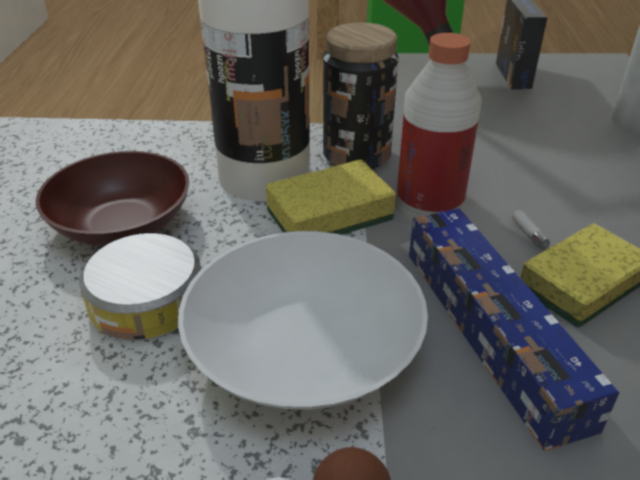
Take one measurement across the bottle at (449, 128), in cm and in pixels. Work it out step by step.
Physical size ≈ 5.8 cm
Edges: (402, 124), (476, 131)
Apparent size = √((476 - 402)² + (131 - 124)²) = 74 px
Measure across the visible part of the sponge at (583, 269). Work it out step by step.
Physical size ≈ 6.0 cm
Edges: (564, 240), (609, 306)
Apparent size = √((609 - 564)² + (306 - 240)²) = 80 px
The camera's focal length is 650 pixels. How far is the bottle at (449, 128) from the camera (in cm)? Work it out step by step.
Distance from the camera = focal length · physical size / apparent size = 650 · 5.8 / 74 = 50.9 cm
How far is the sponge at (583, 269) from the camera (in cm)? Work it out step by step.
Distance from the camera = focal length · physical size / apparent size = 650 · 6.0 / 80 = 48.8 cm
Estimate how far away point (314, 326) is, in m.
0.46
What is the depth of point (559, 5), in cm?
300.7
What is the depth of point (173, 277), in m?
0.46
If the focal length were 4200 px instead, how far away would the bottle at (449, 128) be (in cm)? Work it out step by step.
Distance from the camera = focal length · physical size / apparent size = 4200 · 5.8 / 74 = 329.2 cm
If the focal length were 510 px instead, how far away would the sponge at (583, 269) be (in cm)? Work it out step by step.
Distance from the camera = focal length · physical size / apparent size = 510 · 6.0 / 80 = 38.2 cm
